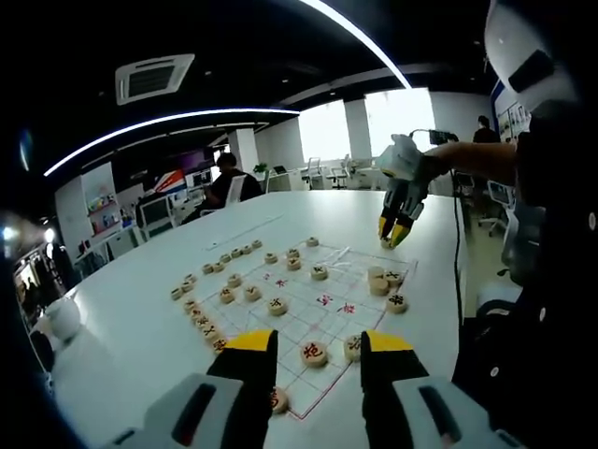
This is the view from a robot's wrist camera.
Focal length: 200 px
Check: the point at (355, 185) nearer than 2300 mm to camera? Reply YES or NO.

NO

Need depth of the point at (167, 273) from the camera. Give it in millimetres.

Depth: 391 mm.

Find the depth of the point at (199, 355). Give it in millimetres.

About 180 mm from the camera.

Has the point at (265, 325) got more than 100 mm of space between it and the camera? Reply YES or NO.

YES

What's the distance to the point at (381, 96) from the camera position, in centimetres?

Approximately 347.2 cm.

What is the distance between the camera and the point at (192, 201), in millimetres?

Approximately 2646 mm.

